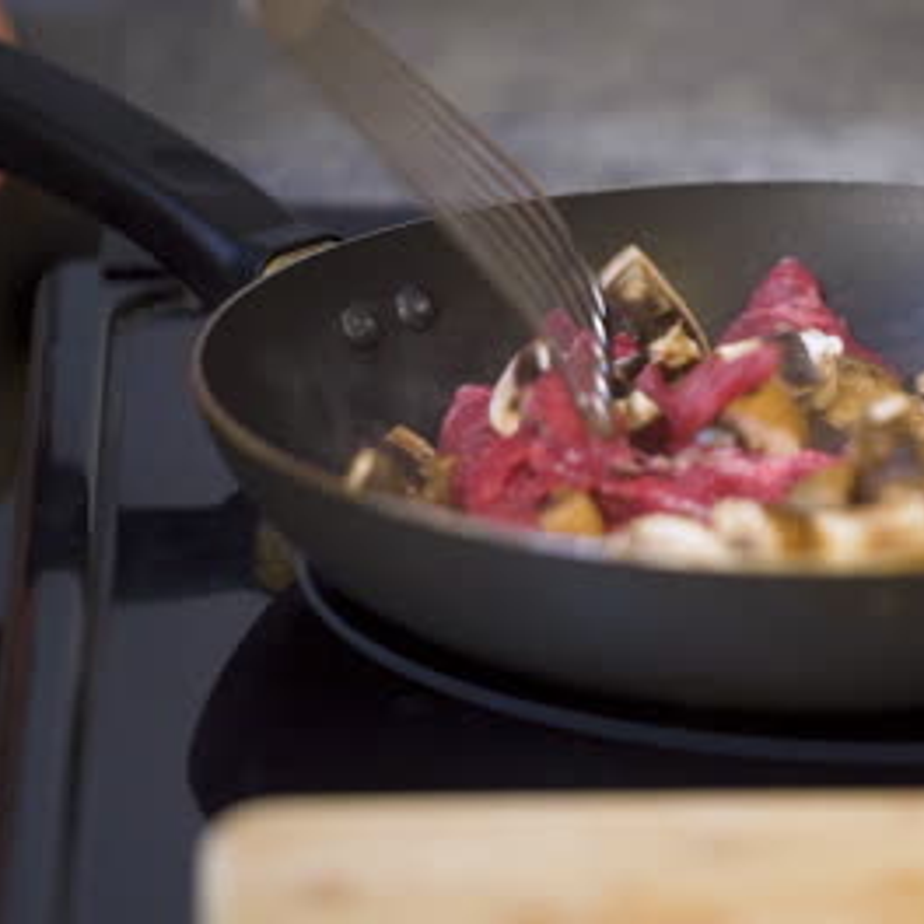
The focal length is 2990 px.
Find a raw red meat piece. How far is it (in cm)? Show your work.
Location: (705, 484)
Endpoints: (600, 502), (831, 460)
Apparent size = √((831 - 600)² + (502 - 460)²) = 235 px
True size ≈ 5.5 cm
Depth = focal length · true size / apparent size = 2990 · 5.5 / 235 = 70.0 cm
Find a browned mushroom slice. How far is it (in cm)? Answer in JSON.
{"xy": [880, 530], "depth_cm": 63.4}
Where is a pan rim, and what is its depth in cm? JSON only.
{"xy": [810, 568], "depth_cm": 59.5}
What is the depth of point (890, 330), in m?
0.841
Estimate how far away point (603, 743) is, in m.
0.661
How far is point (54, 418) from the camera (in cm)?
82.5
